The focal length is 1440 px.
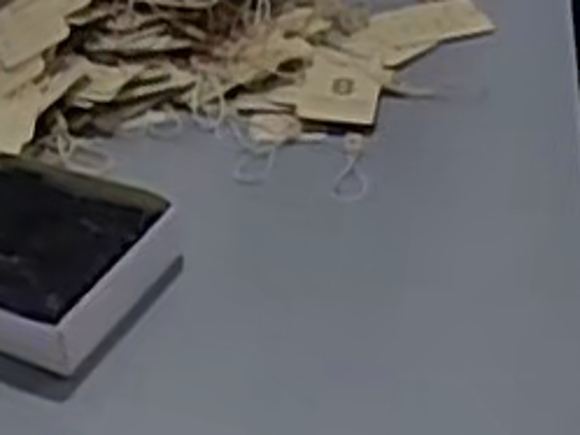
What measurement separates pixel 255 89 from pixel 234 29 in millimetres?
44

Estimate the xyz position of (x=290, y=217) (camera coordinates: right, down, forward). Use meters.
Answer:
(0.000, 0.000, 0.698)

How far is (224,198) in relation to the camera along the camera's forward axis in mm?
692

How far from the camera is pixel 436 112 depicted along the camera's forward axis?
742mm

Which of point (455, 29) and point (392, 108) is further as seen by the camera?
point (455, 29)

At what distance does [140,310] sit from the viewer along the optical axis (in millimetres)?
631

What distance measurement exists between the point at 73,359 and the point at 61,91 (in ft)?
0.632

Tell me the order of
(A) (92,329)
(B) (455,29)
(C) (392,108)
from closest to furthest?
(A) (92,329) → (C) (392,108) → (B) (455,29)

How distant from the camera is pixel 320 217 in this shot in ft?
2.291

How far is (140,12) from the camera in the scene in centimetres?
77.0

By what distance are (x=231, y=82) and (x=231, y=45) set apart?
0.025 metres

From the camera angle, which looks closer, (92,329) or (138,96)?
(92,329)

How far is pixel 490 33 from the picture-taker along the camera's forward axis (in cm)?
81.5

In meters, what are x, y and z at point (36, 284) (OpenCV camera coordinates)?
(-0.113, 0.030, 0.642)

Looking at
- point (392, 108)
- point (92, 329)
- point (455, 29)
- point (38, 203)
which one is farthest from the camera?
point (455, 29)

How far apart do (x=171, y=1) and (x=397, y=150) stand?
5.99 inches

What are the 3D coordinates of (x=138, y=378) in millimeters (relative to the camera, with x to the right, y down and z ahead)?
(-65, 69, 623)

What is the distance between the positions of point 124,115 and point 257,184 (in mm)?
91

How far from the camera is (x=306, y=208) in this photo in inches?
27.50

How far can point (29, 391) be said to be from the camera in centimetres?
59.7

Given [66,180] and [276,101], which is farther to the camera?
[276,101]

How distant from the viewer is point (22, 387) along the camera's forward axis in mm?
599

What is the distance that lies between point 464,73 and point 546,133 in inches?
2.17
